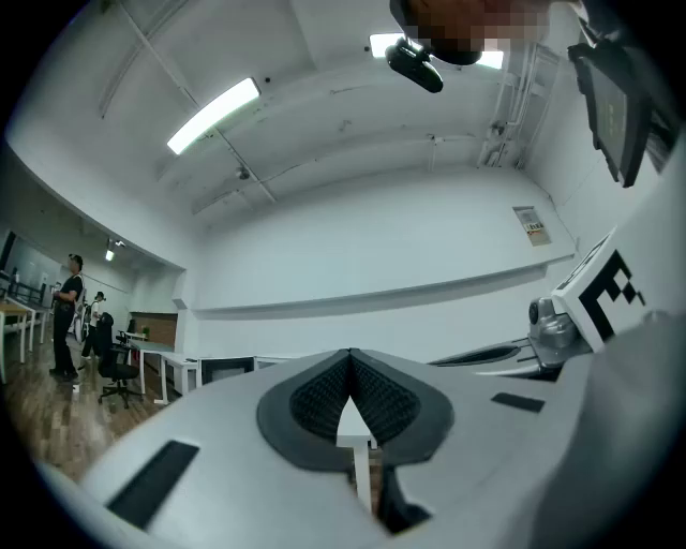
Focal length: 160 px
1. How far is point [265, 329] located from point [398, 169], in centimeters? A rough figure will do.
250 cm.
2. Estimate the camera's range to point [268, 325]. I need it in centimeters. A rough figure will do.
165 cm.
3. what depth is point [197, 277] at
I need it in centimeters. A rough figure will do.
207 cm.
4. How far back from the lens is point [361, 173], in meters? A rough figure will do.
1.87 m.
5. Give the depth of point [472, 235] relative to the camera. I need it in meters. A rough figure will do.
1.32 m.
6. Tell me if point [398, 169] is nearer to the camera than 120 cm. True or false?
False.
